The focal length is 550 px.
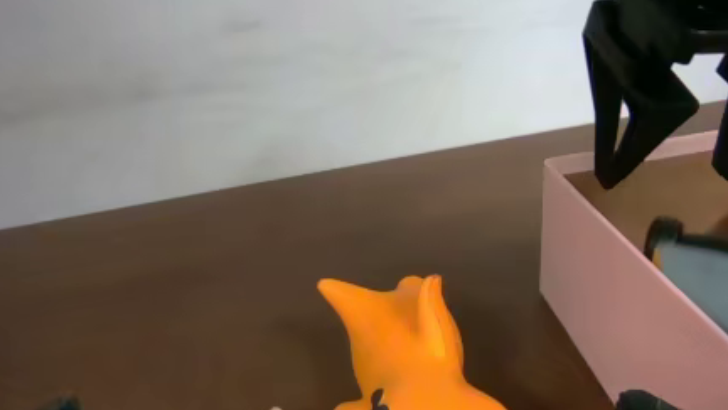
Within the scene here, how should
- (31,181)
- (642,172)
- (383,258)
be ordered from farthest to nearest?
(31,181) → (383,258) → (642,172)

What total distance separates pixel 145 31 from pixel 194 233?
20.9cm

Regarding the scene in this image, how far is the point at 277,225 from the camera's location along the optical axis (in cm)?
53.0

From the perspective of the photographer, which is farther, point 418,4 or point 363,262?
point 418,4

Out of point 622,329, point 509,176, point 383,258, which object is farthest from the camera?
point 509,176

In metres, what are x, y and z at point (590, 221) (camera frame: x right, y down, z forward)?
(0.120, 0.009, 0.292)

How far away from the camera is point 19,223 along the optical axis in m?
0.615

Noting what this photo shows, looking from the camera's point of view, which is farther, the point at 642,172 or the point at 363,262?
the point at 363,262

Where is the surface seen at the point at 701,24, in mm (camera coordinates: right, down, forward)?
(120, -64, 198)

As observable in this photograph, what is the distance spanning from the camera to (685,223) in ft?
1.151

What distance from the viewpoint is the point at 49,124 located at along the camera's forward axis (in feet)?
1.887

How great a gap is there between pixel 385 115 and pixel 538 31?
7.36 inches

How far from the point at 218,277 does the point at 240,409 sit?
0.157 m

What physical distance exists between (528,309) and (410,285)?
0.106 m

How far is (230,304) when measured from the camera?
1.391ft

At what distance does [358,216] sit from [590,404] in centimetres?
27.8

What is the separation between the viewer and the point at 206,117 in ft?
1.940

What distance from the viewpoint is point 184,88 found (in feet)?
1.893

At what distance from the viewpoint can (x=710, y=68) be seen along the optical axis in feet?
2.089

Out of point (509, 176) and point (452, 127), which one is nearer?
point (509, 176)

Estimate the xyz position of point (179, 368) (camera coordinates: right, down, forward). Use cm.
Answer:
(-12.6, 11.1, 36.6)

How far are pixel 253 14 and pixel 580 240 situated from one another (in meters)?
0.401

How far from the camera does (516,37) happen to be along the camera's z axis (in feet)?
1.961
